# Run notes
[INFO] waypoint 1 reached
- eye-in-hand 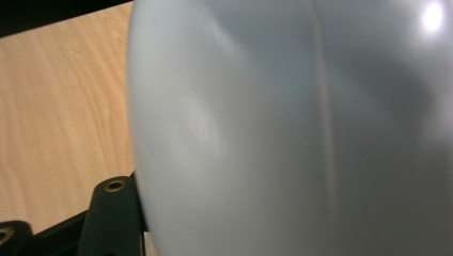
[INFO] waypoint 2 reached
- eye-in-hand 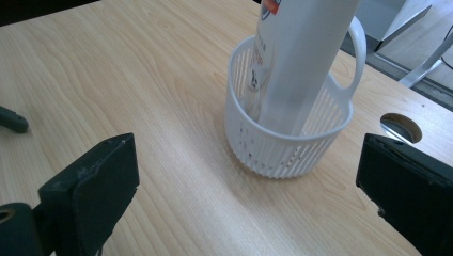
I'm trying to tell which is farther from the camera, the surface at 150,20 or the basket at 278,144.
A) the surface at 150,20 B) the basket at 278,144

A

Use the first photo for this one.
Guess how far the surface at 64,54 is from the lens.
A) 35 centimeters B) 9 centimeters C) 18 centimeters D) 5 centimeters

A

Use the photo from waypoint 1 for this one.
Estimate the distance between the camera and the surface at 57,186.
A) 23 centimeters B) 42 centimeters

A

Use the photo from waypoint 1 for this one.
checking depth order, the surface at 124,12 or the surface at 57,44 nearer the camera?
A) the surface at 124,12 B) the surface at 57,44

B

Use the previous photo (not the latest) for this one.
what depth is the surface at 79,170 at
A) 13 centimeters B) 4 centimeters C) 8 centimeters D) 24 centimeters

D

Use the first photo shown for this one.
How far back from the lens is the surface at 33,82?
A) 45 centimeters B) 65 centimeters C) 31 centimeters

C

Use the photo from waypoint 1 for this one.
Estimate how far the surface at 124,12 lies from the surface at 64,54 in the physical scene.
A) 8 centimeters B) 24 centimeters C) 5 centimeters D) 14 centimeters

D

